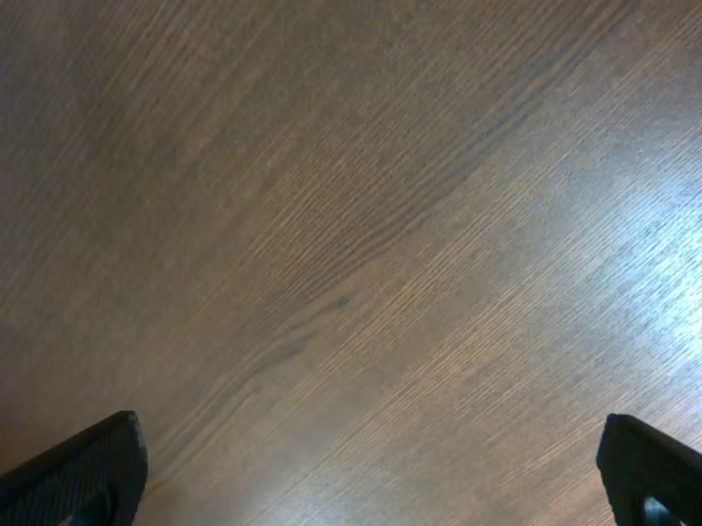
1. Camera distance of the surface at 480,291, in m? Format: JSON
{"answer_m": 0.307}
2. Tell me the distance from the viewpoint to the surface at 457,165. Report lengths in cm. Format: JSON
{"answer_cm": 28.7}
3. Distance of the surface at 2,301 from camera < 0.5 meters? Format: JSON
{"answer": true}
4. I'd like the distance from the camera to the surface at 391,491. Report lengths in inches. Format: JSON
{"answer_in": 14.1}
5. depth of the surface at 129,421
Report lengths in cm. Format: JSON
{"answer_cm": 9.2}
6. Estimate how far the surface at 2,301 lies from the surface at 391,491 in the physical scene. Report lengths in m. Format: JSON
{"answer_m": 0.317}
